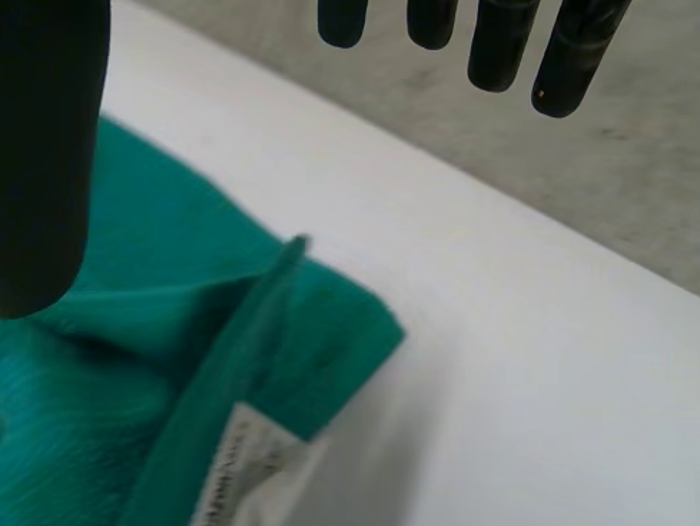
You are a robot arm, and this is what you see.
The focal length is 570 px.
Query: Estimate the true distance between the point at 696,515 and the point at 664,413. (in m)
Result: ~0.085 m
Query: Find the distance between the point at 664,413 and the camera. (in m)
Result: ~0.403 m
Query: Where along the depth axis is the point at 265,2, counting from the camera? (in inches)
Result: ~26.0 in
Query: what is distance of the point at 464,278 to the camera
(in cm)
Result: ~45.1 cm
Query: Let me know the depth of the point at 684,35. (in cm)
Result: ~53.6 cm
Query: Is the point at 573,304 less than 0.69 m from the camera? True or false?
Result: true
